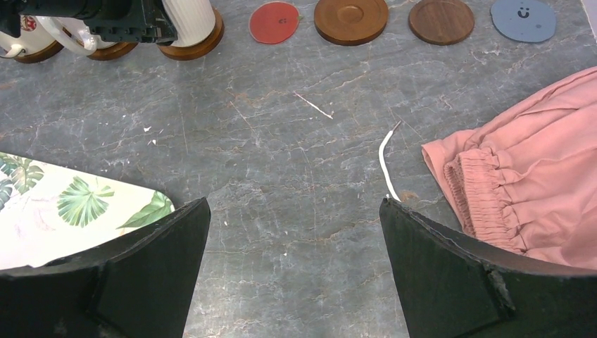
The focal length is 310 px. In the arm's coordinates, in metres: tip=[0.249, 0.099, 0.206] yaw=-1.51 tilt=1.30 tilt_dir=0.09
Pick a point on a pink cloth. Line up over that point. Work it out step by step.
Pink cloth: at (512, 168)
Going straight down, the gripper lands at: (316, 258)
Gap right in the picture ≈ 0.206 m
Gap up in the picture ≈ 0.081 m
Picture right, in the arm's axes = (cos(yaw), sin(yaw)) = (cos(-1.51), sin(-1.51)) = (0.061, -0.998)
Picture up, in the arm's axes = (-sin(yaw), cos(yaw)) = (0.998, 0.061)
Move = gap right × picture right + gap up × picture up = 0.206 × (0.061, -0.998) + 0.081 × (0.998, 0.061) = (0.093, -0.201) m
New position = tip + move = (0.249, 0.099) + (0.093, -0.201) = (0.342, -0.102) m
Distance to move = √(0.093² + (-0.201)²) = 0.221 m
Lined up before moving (within 0.02 m)? 0.221 ≥ 0.02, so no
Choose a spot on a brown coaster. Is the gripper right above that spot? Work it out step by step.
Brown coaster: at (351, 20)
Going straight down, the gripper lands at: (316, 258)
Gap right in the picture ≈ 0.063 m
Gap up in the picture ≈ 0.338 m
Picture right, in the arm's axes = (cos(yaw), sin(yaw)) = (cos(-1.51), sin(-1.51)) = (0.061, -0.998)
Picture up, in the arm's axes = (-sin(yaw), cos(yaw)) = (0.998, 0.061)
Move = gap right × picture right + gap up × picture up = 0.063 × (0.061, -0.998) + 0.338 × (0.998, 0.061) = (0.341, -0.042) m
New position = tip + move = (0.249, 0.099) + (0.341, -0.042) = (0.590, 0.057) m
Distance to move = √(0.341² + (-0.042)²) = 0.344 m
Lined up (within 0.02 m)? 0.344 ≥ 0.02, so no
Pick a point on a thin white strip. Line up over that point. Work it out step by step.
Thin white strip: at (391, 133)
Going straight down, the gripper lands at: (316, 258)
Gap right in the picture ≈ 0.097 m
Gap up in the picture ≈ 0.147 m
Picture right, in the arm's axes = (cos(yaw), sin(yaw)) = (cos(-1.51), sin(-1.51)) = (0.061, -0.998)
Picture up, in the arm's axes = (-sin(yaw), cos(yaw)) = (0.998, 0.061)
Move = gap right × picture right + gap up × picture up = 0.097 × (0.061, -0.998) + 0.147 × (0.998, 0.061) = (0.153, -0.088) m
New position = tip + move = (0.249, 0.099) + (0.153, -0.088) = (0.402, 0.011) m
Distance to move = √(0.153² + (-0.088)²) = 0.177 m
Lined up before moving (within 0.02 m)? 0.177 ≥ 0.02, so no
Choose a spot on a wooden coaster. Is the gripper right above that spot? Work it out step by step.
Wooden coaster: at (179, 53)
Going straight down, the gripper lands at: (316, 258)
Gap right in the picture ≈ -0.195 m
Gap up in the picture ≈ 0.297 m
Picture right, in the arm's axes = (cos(yaw), sin(yaw)) = (cos(-1.51), sin(-1.51)) = (0.061, -0.998)
Picture up, in the arm's axes = (-sin(yaw), cos(yaw)) = (0.998, 0.061)
Move = gap right × picture right + gap up × picture up = -0.195 × (0.061, -0.998) + 0.297 × (0.998, 0.061) = (0.285, 0.213) m
New position = tip + move = (0.249, 0.099) + (0.285, 0.213) = (0.534, 0.312) m
Distance to move = √(0.285² + 0.213²) = 0.356 m
Lined up (within 0.02 m)? 0.356 ≥ 0.02, so no
